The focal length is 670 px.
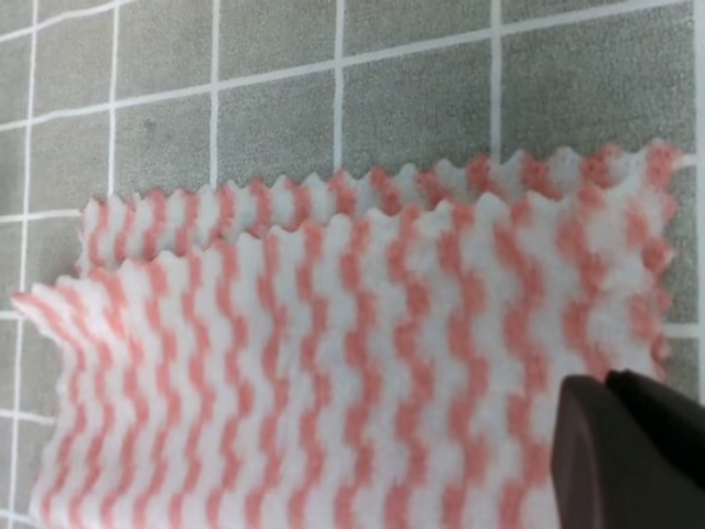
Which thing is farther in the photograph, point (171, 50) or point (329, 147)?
point (171, 50)

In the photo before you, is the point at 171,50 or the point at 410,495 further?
the point at 171,50

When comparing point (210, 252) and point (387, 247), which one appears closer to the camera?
point (387, 247)

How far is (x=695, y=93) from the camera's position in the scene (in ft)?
0.509

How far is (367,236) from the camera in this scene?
189 mm

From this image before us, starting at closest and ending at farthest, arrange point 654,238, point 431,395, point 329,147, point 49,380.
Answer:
point 654,238, point 431,395, point 329,147, point 49,380

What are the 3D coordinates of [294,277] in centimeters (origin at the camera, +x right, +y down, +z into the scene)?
(-1.4, -0.2, 20.0)

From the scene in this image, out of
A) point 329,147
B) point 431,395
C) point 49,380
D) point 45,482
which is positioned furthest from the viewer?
point 49,380

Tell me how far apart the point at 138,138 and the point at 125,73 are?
0.026m

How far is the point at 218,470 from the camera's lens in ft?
0.649

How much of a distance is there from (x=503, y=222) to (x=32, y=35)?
214 mm

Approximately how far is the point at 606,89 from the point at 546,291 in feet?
0.168

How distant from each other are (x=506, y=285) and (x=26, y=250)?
7.59 inches

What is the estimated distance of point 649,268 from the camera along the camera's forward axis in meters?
0.157

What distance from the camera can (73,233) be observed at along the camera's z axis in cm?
25.4

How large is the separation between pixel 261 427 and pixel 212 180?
83 millimetres

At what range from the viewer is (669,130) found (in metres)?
0.157

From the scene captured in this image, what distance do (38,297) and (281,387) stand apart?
11.3 centimetres

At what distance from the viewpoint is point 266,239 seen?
20.6 cm

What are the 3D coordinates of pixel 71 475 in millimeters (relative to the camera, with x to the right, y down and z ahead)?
(-90, 64, 227)

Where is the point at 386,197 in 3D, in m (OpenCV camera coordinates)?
(0.013, -0.025, 0.191)

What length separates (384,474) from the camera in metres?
0.178

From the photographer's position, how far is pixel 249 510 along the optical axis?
0.188 meters
